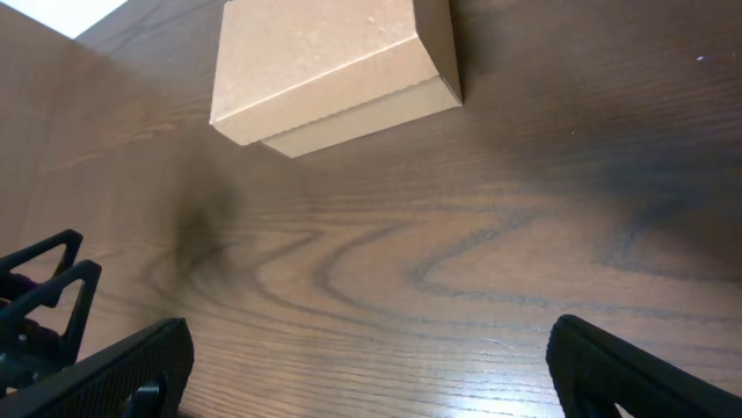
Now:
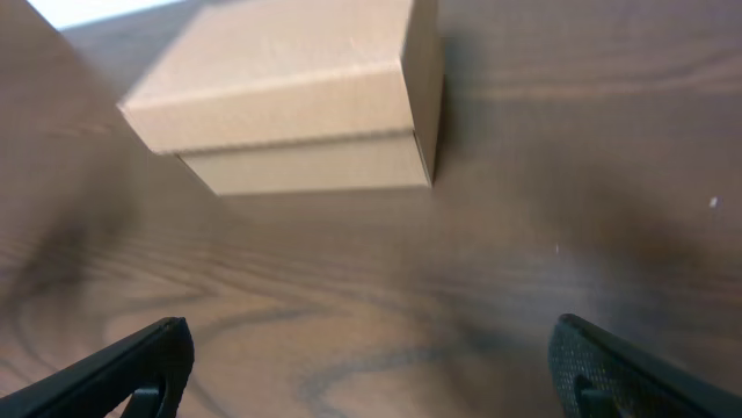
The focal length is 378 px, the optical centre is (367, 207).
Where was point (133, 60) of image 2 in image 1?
[159, 52]
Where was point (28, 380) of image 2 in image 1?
[224, 318]
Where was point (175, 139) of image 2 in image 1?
[256, 132]
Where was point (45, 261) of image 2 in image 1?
[188, 242]
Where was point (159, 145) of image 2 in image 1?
[246, 140]
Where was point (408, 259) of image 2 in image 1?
[459, 170]
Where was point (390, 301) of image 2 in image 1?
[453, 204]
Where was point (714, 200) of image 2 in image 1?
[700, 57]
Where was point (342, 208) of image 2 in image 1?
[395, 142]
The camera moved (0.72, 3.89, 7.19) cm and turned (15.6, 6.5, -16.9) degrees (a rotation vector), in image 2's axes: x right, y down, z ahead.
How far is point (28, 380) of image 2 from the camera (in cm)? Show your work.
Same point in image 1: (224, 318)
Lens distortion: small
Without the rotation = (224, 318) rotated by (-15.6, -6.5, 16.9) degrees = (104, 387)
Parallax in x = 104 - 28 = 76 px
Pixels from centre = 104 - 367 = -263 px
Depth = (focal length * move right - pixels from centre * move ahead) / parallax = (378 * 0.72 - (-263) * 7.19) / 76 = (272.16 - (-1890.97)) / 76 = 2163.13 / 76 = 28.5 cm
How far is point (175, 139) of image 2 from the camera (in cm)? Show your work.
Same point in image 1: (256, 132)
Lens distortion: small
Without the rotation = (256, 132) rotated by (-15.6, -6.5, 16.9) degrees = (224, 198)
Parallax in y = 198 - 139 = 59 px
Pixels from centre = 198 - 207 = -9 px
Depth = (focal length * move down - pixels from centre * move ahead) / parallax = (378 * 3.89 - (-9) * 7.19) / 59 = (1470.42 - (-64.71)) / 59 = 1535.13 / 59 = 26.0 cm
